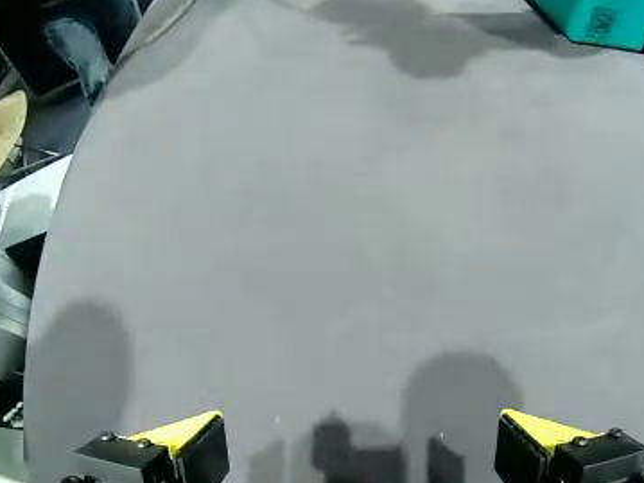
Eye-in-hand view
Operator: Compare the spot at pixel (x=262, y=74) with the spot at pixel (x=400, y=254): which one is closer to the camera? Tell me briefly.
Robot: The spot at pixel (x=400, y=254) sits closer.
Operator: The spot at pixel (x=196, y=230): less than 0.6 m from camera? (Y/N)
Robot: Y
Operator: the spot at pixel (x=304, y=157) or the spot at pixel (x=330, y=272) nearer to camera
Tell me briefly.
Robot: It's the spot at pixel (x=330, y=272).
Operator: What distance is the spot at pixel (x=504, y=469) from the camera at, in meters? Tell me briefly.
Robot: I'd estimate 0.085 m.
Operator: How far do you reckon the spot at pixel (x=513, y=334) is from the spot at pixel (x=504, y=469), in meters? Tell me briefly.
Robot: About 0.145 m.
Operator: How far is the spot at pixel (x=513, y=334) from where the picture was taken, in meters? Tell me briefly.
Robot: Roughly 0.212 m from the viewpoint.
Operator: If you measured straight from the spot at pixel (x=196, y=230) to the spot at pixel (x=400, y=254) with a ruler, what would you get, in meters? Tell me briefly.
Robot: Close to 0.160 m.
